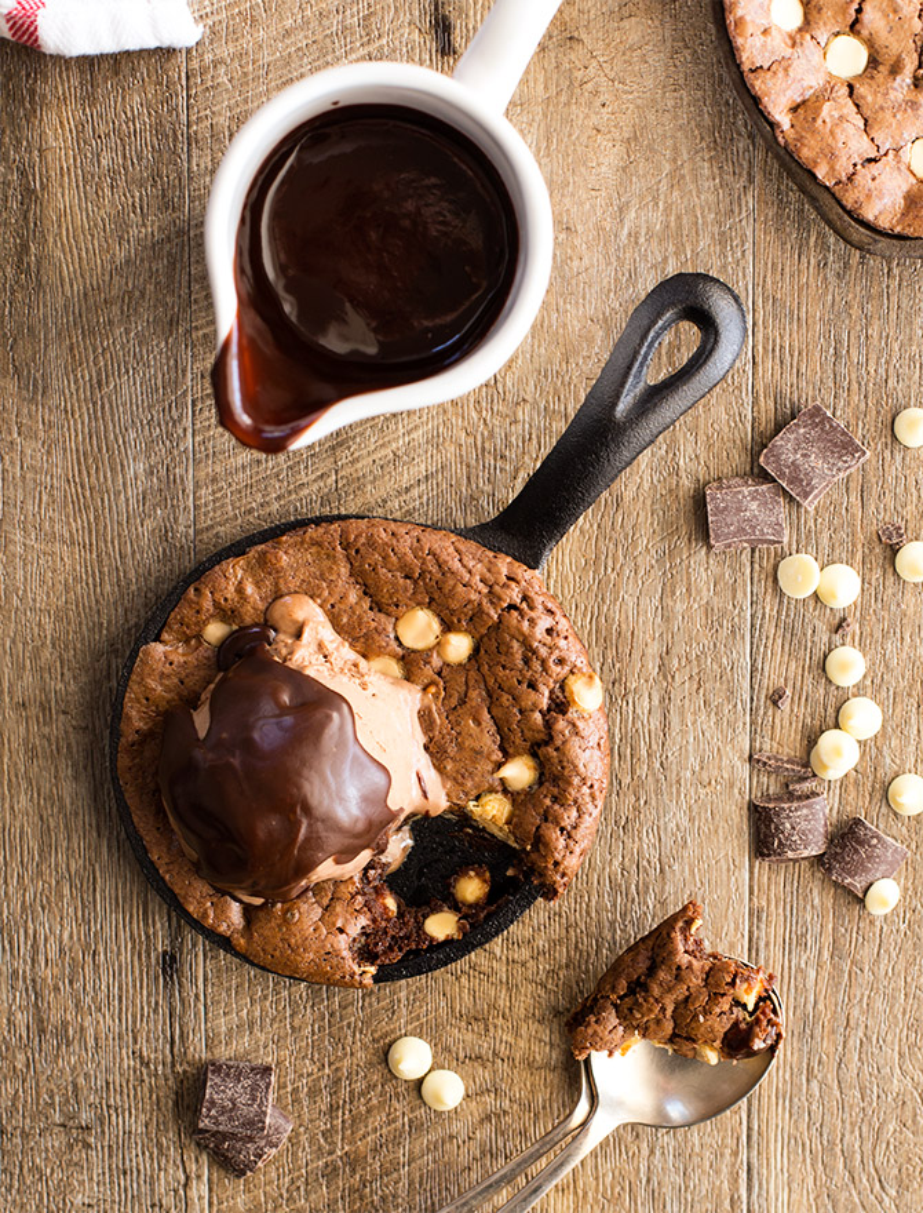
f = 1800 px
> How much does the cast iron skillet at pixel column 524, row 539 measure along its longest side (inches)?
Approximately 8.1in
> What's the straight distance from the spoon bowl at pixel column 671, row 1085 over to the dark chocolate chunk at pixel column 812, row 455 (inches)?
Approximately 6.8in
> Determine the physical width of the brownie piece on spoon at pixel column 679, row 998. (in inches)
Approximately 1.9in
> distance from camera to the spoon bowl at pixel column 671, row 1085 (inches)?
Approximately 18.9in
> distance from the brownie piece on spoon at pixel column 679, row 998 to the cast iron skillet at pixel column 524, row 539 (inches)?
Approximately 5.0in
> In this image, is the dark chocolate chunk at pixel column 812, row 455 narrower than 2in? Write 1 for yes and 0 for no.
1
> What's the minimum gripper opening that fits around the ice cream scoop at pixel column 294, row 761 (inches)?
Approximately 2.5in
